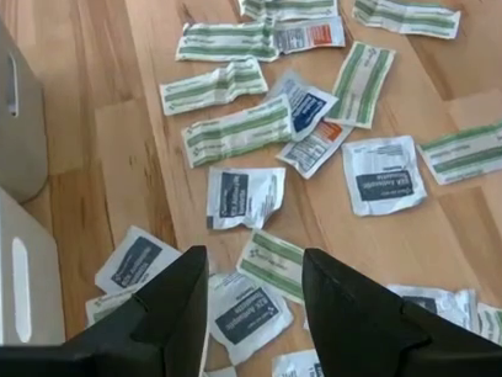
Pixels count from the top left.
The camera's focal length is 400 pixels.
Can you tell if the green-and-white strip at <491, 148> is to the right of your hand? Yep.
To get to the green strip at <260, 272>, must the green-and-white strip at <491, 148> move right or left in the picture? Left.
Toward the green-and-white strip at <491, 148>, does the green strip at <260, 272> need to move up or down in the image? Up.
